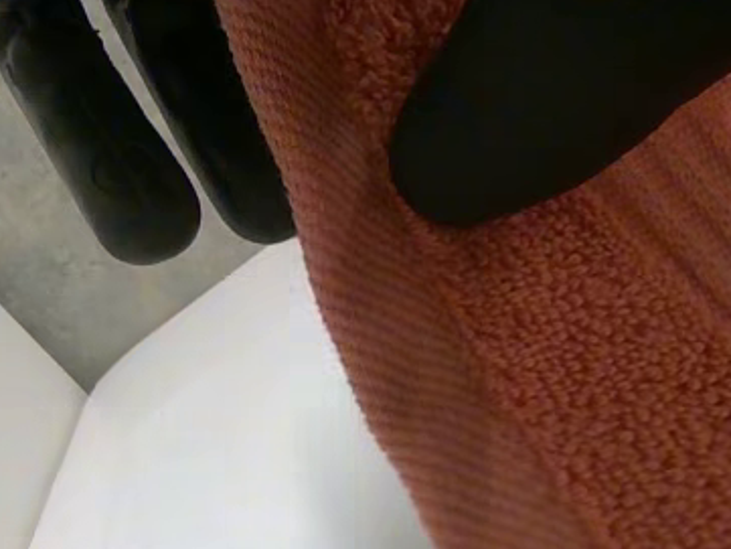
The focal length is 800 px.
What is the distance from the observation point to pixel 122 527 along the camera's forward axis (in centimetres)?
39.8

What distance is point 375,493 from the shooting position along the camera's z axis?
0.295m

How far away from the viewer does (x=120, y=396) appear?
538 mm

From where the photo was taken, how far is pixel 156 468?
0.424 metres

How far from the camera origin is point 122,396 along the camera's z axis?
0.538 meters

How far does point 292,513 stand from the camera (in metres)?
0.318

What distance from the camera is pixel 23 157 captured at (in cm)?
54.9

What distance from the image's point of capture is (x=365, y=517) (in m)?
0.289

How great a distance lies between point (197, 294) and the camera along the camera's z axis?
598 millimetres

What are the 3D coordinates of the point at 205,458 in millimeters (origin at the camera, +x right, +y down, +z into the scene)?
(-80, 92, 398)
